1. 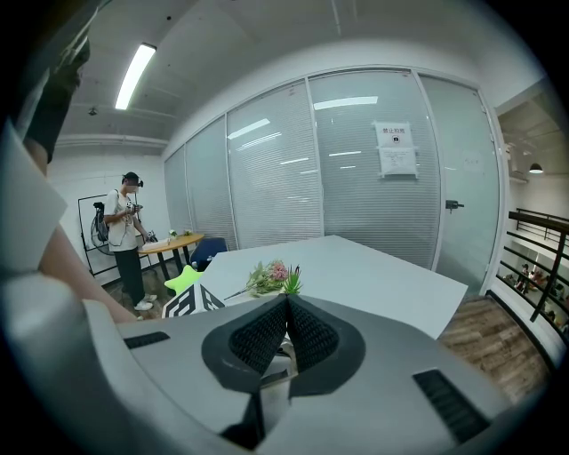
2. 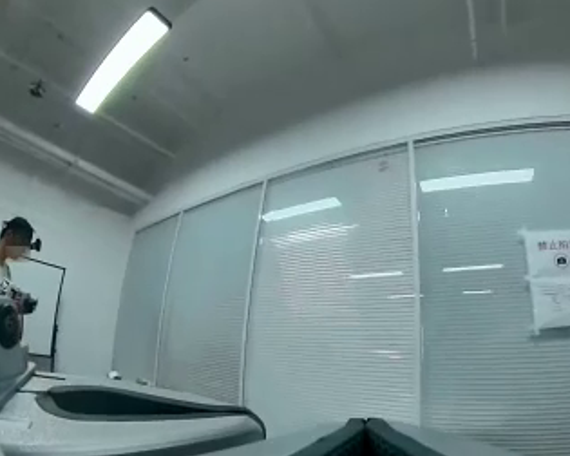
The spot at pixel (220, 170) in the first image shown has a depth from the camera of 1.552m.
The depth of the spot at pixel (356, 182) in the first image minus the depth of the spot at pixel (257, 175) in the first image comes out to -0.348m.
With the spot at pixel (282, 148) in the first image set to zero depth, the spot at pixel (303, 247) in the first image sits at -0.270m.
